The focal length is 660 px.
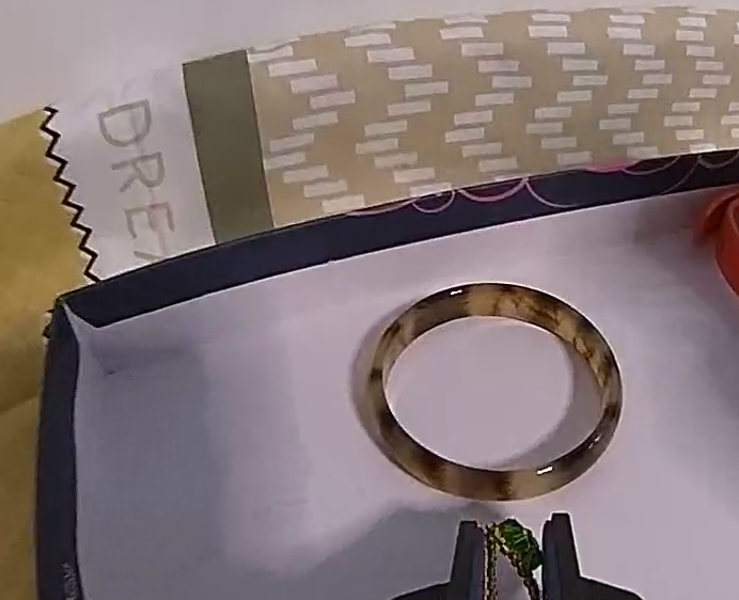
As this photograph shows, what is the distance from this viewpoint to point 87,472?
140 mm

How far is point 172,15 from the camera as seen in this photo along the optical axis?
21.1cm

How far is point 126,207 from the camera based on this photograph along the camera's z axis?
0.738 ft

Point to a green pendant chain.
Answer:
[514,591]

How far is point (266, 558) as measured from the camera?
0.440ft

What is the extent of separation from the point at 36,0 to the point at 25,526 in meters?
0.17

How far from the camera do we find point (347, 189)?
0.805 ft

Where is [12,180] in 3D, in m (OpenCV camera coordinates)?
(-0.128, -0.044, 0.206)

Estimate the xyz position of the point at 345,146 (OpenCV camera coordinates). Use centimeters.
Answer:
(-1.0, -5.6, 23.6)

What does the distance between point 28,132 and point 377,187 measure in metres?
0.13

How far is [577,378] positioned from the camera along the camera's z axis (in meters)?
0.16

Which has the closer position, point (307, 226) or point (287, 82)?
point (307, 226)

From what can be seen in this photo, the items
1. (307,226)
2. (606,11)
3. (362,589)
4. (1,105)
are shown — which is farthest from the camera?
(606,11)

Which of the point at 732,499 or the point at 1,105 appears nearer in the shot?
the point at 732,499

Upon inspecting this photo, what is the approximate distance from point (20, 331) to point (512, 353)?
0.16 m

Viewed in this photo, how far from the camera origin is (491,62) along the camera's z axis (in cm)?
23.2

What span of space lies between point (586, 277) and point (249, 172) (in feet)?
0.40

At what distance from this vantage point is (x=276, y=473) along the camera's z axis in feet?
0.49
